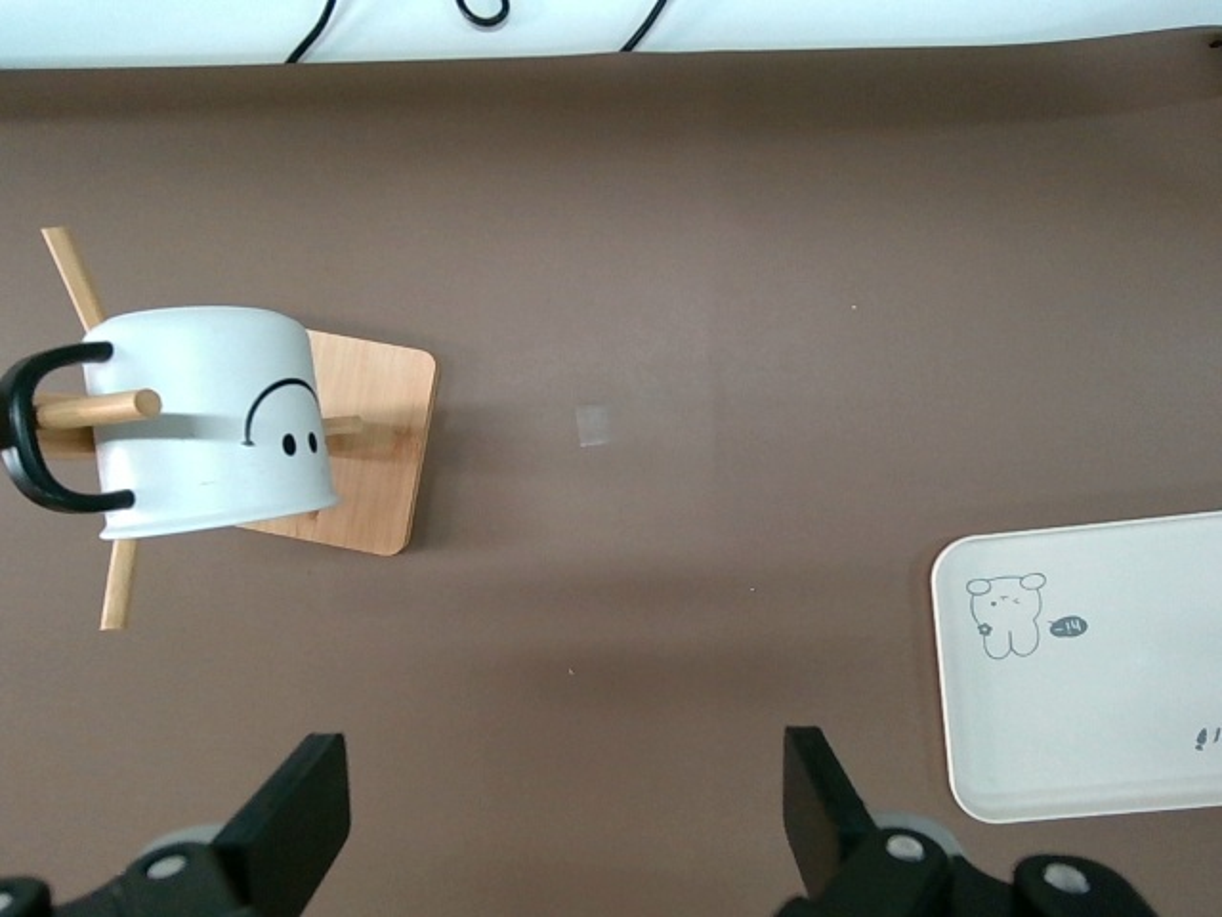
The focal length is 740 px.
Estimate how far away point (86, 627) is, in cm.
58.7
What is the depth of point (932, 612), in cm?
56.0
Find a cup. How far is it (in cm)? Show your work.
Location: (231, 453)
Edges: (145, 312), (176, 531)
Span in pixels = sqrt((176 - 145)^2 + (531 - 312)^2) = 221 px
True span ≈ 8.7 cm
Distance = focal length * true span / span in pixels = 740 * 8.7 / 221 = 29.1 cm
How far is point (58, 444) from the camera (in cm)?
28.3
